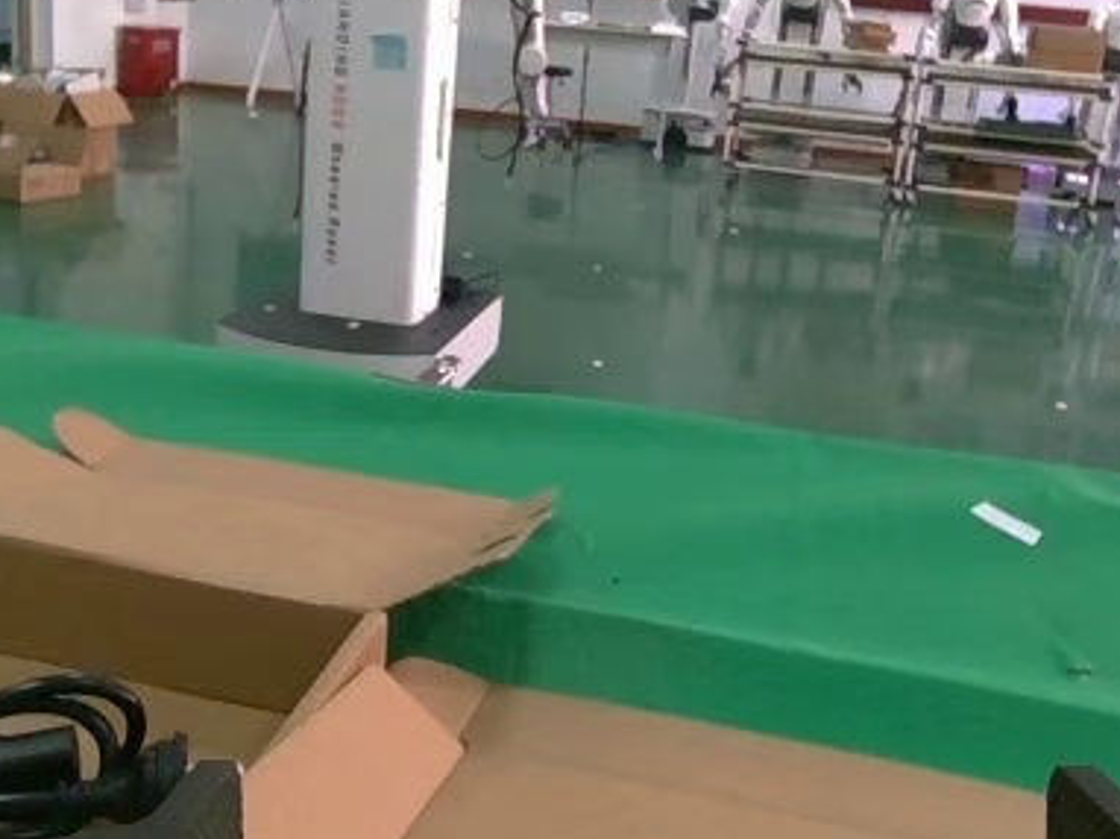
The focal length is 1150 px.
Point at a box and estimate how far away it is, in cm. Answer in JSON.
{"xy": [1068, 51], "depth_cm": 567.6}
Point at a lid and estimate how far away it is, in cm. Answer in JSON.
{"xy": [262, 541], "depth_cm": 54.5}
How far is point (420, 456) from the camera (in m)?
0.719
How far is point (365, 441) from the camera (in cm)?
73.5
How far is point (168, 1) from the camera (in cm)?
695.0
